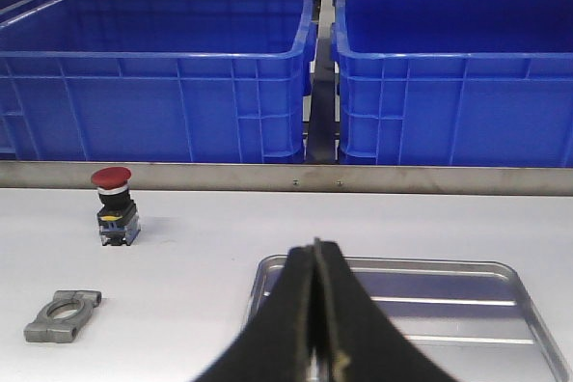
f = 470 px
The lateral offset of the tray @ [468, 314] from the gripper fingertips is 5.1 inches to the right.
Moving straight along its axis, the tool tip reaches the level of the tray after 8.8 inches.
The vertical component of the tray's offset from the gripper axis, in the wrist image, is 7.6 inches down.
